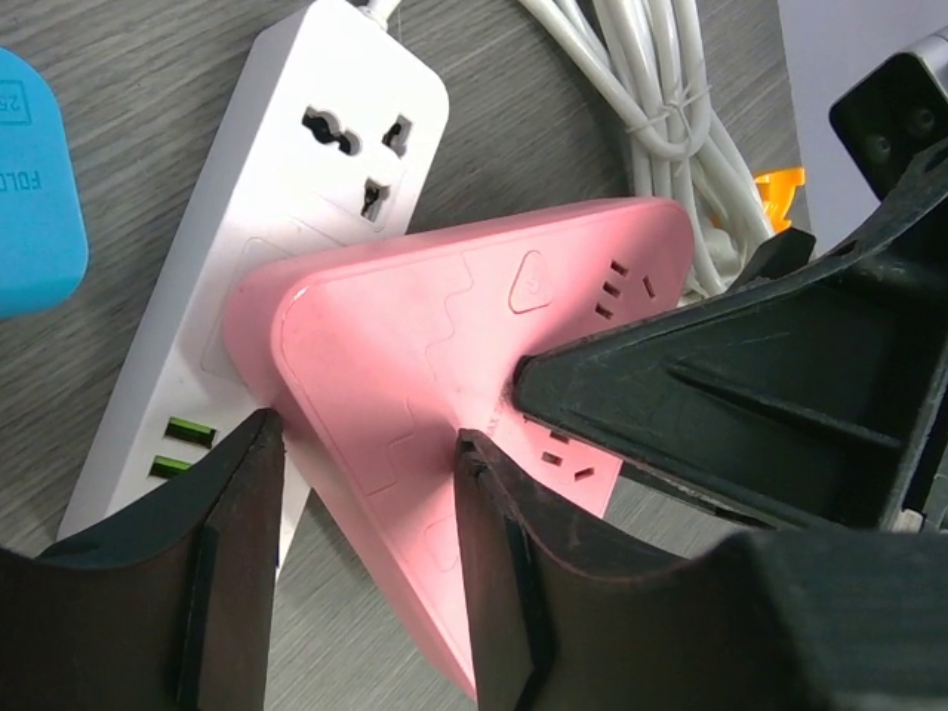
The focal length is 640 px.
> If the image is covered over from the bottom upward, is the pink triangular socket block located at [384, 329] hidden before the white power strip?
yes
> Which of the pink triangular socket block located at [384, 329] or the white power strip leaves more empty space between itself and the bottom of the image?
the white power strip
